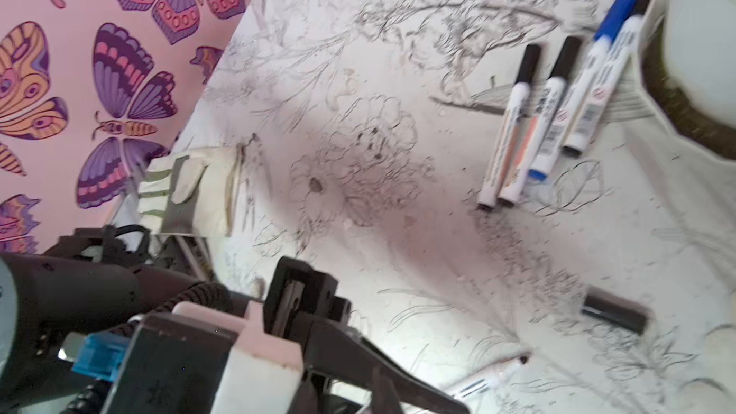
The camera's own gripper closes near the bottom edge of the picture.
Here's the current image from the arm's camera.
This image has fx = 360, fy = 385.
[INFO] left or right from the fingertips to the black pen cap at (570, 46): Right.
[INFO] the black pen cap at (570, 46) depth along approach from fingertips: 24 centimetres.
